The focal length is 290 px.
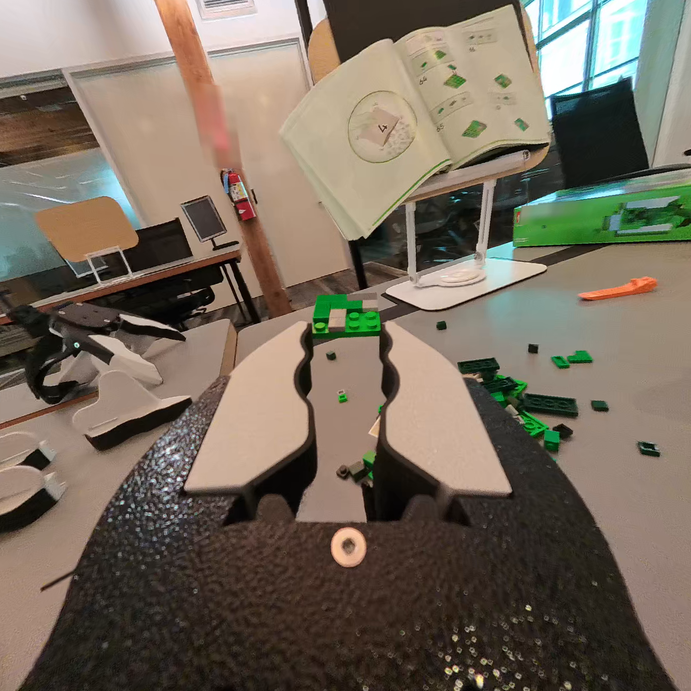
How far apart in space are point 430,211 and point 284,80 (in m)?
2.057

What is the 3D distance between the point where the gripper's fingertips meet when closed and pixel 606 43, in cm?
554.2

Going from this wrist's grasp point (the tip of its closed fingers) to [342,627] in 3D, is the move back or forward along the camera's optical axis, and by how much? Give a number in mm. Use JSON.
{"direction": "back", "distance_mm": 103}

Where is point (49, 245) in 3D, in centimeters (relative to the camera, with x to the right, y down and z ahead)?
(-316.4, -106.5, 310.3)

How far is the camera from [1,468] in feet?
0.768

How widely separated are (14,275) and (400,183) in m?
4.611

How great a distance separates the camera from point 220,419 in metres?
0.078

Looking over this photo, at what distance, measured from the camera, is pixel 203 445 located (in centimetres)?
7.1

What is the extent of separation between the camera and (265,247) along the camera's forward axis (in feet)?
7.619

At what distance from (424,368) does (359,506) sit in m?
0.128

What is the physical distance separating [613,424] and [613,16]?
548.4 cm

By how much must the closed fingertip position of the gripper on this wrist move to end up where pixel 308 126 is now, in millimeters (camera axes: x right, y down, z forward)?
(-48, -275, 233)

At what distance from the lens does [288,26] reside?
2872mm

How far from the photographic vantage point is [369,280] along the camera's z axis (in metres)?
3.223

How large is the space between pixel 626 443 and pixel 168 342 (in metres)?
0.569

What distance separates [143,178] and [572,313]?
3.989 metres

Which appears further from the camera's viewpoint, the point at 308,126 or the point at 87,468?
the point at 308,126

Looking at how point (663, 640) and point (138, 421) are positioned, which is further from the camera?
point (138, 421)

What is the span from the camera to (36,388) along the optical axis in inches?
13.55

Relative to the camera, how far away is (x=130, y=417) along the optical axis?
257mm

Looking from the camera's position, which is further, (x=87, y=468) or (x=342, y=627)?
(x=87, y=468)

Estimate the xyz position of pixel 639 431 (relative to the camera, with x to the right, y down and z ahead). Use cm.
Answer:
(18.6, 5.4, 18.4)

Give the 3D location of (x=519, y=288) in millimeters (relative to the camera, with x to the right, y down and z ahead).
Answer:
(254, -83, 424)

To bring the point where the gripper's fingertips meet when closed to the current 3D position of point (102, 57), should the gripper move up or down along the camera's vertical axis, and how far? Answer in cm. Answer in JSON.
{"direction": "up", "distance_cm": 258.1}

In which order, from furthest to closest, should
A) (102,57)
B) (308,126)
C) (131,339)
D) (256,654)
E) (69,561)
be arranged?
1. (102,57)
2. (131,339)
3. (308,126)
4. (69,561)
5. (256,654)

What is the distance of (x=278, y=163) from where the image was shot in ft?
10.890

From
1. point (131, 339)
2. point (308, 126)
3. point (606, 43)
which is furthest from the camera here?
point (606, 43)
